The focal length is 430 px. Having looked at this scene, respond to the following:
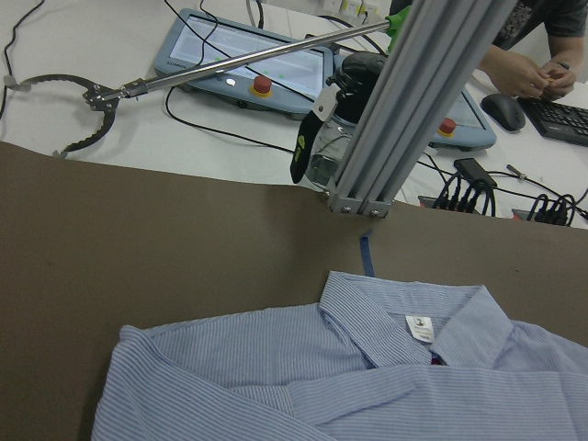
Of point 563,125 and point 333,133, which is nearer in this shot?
point 333,133

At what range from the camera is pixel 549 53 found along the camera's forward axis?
130.1 cm

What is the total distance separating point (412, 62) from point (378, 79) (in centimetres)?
4.2

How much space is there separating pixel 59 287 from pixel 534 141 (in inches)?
37.02

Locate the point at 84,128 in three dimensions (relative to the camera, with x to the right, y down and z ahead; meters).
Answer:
(-0.291, -0.131, 0.591)

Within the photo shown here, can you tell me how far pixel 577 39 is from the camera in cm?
121.5

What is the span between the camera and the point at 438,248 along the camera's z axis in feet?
1.54

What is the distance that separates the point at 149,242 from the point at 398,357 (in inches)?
9.34

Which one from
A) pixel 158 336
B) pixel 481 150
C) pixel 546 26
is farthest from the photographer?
pixel 546 26

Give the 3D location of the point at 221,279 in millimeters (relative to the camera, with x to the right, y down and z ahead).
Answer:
(-63, 49, 370)

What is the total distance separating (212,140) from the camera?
645 mm

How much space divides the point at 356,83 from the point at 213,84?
0.34 metres

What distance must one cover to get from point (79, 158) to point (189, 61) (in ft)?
0.85

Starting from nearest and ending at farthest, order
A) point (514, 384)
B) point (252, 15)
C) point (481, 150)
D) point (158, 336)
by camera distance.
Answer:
point (158, 336), point (514, 384), point (481, 150), point (252, 15)

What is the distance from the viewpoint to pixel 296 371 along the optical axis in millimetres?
332

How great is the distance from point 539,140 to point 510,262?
57.4cm

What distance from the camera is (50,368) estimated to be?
0.944ft

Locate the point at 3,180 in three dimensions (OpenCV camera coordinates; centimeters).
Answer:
(-25.7, -3.7, 37.5)

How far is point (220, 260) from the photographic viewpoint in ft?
1.26

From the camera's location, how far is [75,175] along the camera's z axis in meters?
0.40

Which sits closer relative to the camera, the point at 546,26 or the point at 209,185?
the point at 209,185

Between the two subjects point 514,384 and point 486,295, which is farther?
point 486,295

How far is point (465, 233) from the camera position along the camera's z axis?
498 mm
